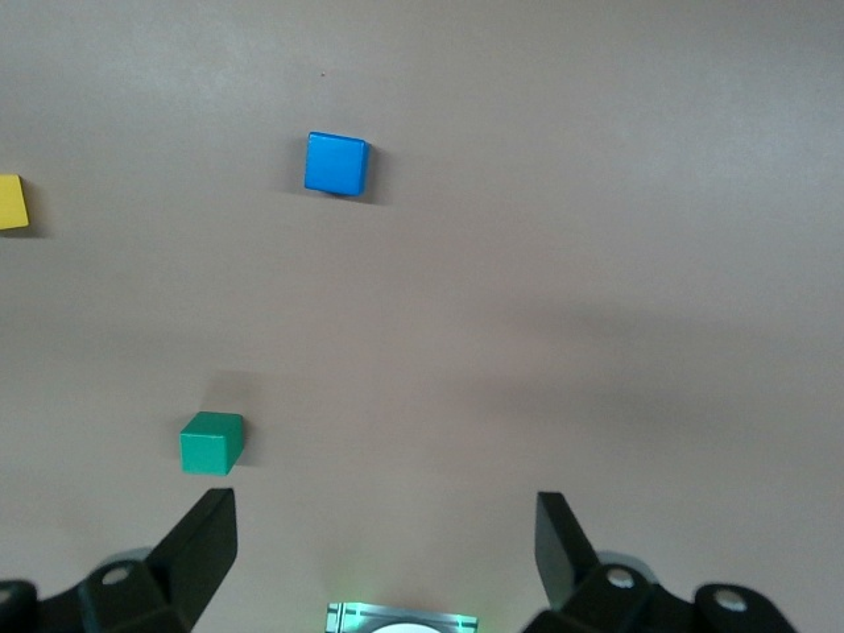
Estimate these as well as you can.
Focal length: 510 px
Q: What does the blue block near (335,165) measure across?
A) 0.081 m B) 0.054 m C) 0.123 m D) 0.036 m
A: B
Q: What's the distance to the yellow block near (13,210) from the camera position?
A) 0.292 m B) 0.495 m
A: B
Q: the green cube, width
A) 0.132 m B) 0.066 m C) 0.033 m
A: B
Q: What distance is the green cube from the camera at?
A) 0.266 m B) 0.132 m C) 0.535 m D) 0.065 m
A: C
